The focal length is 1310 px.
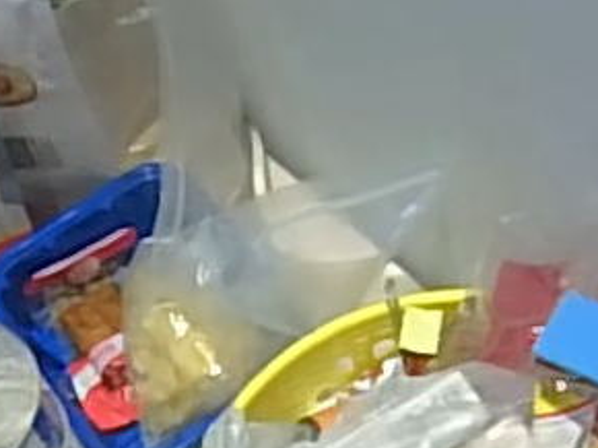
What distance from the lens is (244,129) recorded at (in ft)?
2.516

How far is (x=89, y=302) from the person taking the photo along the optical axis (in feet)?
2.346

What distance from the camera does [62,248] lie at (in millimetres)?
695

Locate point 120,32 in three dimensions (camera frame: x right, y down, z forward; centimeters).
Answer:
(-9.2, -9.9, 67.1)

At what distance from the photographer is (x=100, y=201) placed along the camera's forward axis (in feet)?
2.294

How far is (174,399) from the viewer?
647 mm

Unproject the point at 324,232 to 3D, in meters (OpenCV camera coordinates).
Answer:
(0.014, 0.004, 0.716)

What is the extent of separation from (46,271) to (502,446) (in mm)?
314

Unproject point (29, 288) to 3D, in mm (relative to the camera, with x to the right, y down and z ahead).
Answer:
(-144, 34, 697)

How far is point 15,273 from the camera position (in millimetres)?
682

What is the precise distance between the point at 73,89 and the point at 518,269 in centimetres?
24.0

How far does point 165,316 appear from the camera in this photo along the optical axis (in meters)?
0.636

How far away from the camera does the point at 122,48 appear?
0.676 m

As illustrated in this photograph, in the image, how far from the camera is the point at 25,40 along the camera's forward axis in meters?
0.581
